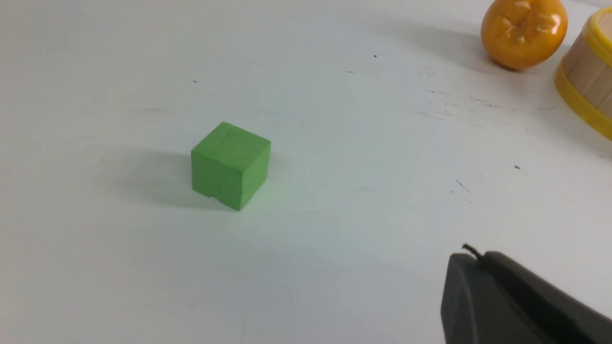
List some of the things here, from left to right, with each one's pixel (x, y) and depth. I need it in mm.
- green cube block: [230, 165], 247 mm
- orange bell pepper: [516, 34], 432 mm
- yellow wooden cylinder: [583, 78], 423 mm

